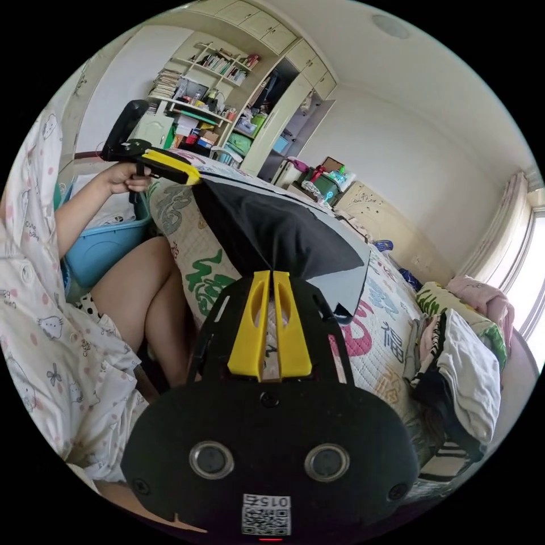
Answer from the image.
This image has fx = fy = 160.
Which one is deeper in the image, the surface at 273,151 or the surface at 351,319?
(1) the surface at 351,319
(2) the surface at 273,151
2

How far do you reckon the surface at 273,151 is from the surface at 391,363?
(1) 0.39 metres
(2) 3.86 metres
(3) 1.79 metres
(4) 0.83 metres
2

what is distance of the surface at 391,363 to the camera
(1) 0.24 metres
(2) 0.16 metres
1

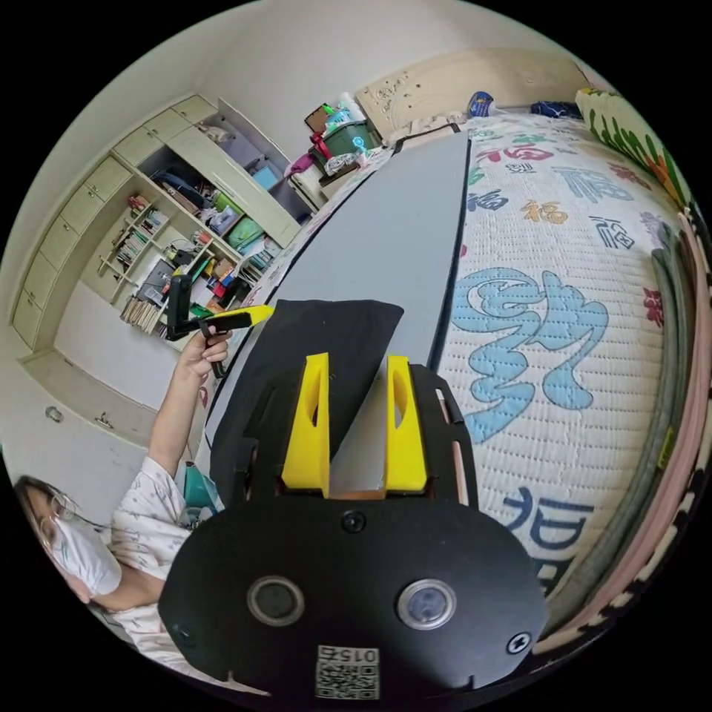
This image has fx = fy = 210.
Which one is deeper in the image, the surface at 262,216 or the surface at 518,373?
(1) the surface at 518,373
(2) the surface at 262,216
2

How far do you reckon the surface at 247,214 is from the surface at 436,297?
(1) 3.08 metres
(2) 20.74 metres
(3) 5.81 metres
(4) 10.98 metres
1

what is distance of the surface at 247,214 to the camera
(1) 3.93 metres
(2) 2.18 metres
2

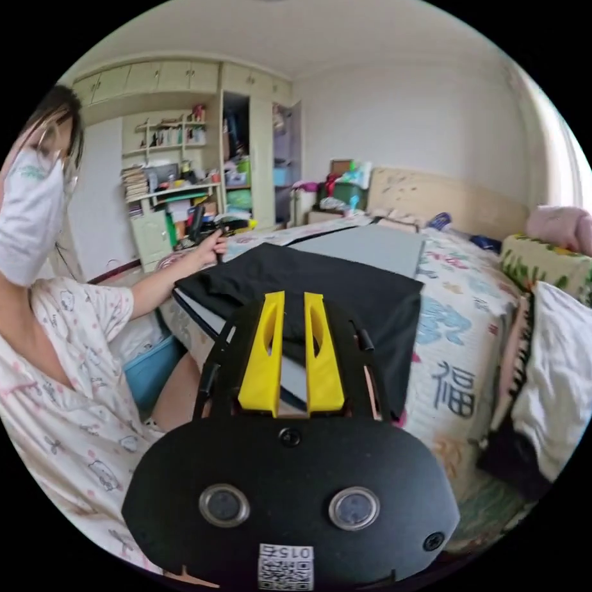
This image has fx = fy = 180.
Which one is deeper in the image, the surface at 332,341 or the surface at 149,216?
(1) the surface at 149,216
(2) the surface at 332,341
1

How far do you reckon the surface at 419,275 is from the surface at 169,234?
(1) 1.74 metres
(2) 2.96 metres
2

what is distance of the surface at 282,437 to the camera
(1) 0.04 metres
(2) 0.03 metres
1

